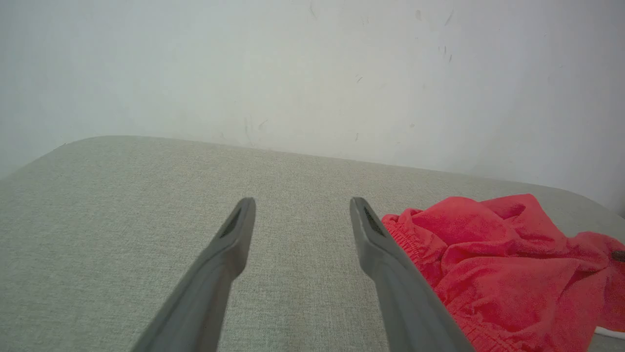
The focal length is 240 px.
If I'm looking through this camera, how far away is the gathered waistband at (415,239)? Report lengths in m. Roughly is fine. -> Maybe 0.23 m.
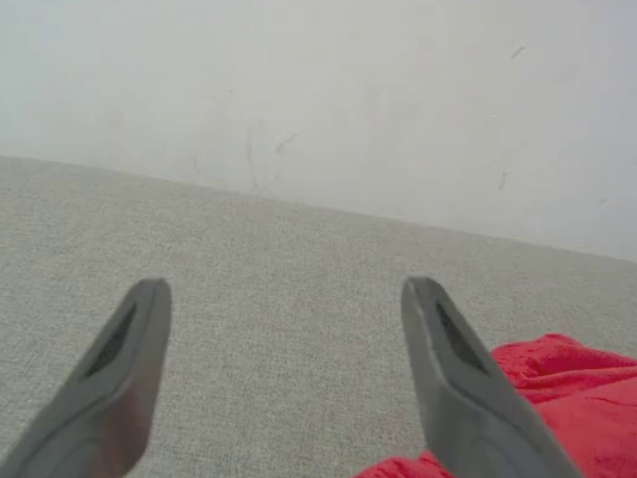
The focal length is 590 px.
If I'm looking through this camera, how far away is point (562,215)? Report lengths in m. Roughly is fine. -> Maybe 0.64 m.
